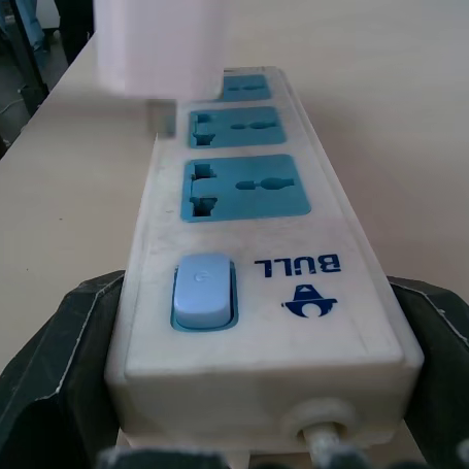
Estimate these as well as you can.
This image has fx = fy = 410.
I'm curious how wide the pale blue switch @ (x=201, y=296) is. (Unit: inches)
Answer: 0.4 in
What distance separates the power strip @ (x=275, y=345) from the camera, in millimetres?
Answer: 69 mm
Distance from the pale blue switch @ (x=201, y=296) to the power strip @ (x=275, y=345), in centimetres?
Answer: 1.6 cm
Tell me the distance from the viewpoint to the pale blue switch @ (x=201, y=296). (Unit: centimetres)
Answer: 7.4 cm
